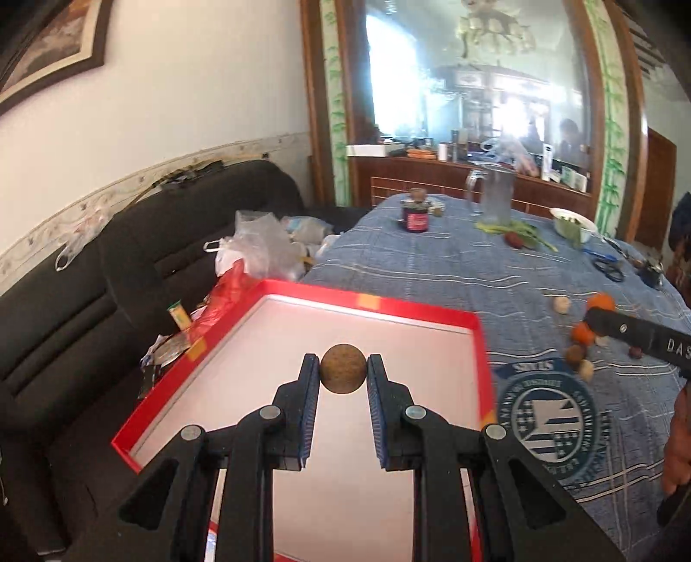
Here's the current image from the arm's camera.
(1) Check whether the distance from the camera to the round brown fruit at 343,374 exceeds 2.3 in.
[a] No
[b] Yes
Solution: [b]
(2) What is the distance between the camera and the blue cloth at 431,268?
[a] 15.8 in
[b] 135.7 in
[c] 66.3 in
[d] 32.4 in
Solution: [a]
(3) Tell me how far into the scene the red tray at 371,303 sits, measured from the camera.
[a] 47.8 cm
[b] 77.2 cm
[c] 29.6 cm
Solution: [c]
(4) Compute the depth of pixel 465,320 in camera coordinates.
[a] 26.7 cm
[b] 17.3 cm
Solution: [a]
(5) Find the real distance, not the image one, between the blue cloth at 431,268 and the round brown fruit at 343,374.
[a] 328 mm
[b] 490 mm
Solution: [a]
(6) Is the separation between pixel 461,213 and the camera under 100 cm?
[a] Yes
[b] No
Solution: [a]
